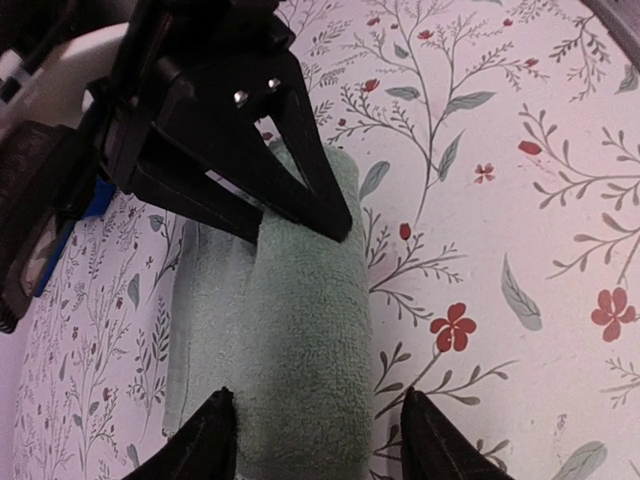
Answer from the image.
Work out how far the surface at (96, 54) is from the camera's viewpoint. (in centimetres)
About 8.0 centimetres.
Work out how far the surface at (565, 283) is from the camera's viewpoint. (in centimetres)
About 10.2 centimetres.
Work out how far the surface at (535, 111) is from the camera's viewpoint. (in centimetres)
About 13.4 centimetres.
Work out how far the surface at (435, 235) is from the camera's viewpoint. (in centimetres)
About 13.9 centimetres.
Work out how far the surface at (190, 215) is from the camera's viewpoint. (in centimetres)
About 12.8 centimetres.
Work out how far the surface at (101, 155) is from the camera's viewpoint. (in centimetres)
About 12.1 centimetres.
